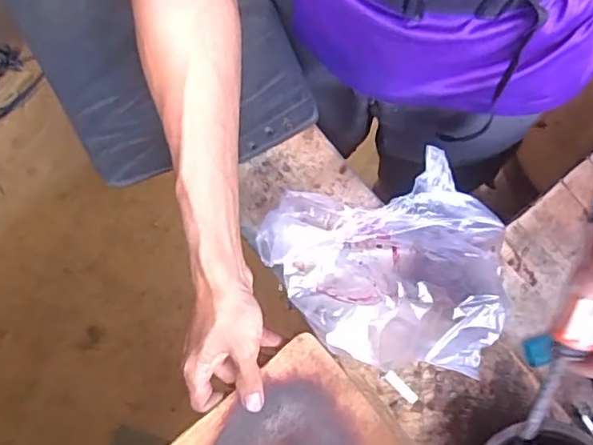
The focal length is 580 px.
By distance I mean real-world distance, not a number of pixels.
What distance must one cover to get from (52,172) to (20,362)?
460 millimetres

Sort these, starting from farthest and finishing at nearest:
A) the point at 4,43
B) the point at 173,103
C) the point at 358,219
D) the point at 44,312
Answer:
the point at 4,43 → the point at 44,312 → the point at 358,219 → the point at 173,103

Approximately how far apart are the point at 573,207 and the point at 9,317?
1.210m

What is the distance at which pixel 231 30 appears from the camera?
0.445 metres

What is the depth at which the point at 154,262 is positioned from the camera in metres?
1.431

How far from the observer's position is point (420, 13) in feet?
1.462

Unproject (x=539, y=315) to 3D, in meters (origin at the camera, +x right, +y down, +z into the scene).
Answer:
(0.229, 0.088, 0.541)

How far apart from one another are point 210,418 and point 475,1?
1.334ft

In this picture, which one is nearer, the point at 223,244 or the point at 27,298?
the point at 223,244

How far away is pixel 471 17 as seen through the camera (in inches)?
17.67

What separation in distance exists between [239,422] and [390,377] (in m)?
0.139

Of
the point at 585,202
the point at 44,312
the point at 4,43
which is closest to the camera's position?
the point at 585,202

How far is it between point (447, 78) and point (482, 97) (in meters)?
0.046

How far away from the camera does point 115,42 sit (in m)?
0.562

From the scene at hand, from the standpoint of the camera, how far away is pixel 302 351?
1.722ft

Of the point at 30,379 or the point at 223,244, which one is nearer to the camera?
the point at 223,244

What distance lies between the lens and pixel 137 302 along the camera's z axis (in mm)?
1468

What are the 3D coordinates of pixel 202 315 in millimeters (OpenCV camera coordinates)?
(-77, 76, 476)

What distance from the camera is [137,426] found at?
4.524ft

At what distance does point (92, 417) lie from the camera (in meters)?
1.330

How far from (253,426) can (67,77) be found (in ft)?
1.200

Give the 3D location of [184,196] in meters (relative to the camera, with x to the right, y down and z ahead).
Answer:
(-0.087, -0.020, 0.456)

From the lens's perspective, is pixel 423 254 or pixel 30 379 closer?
pixel 423 254
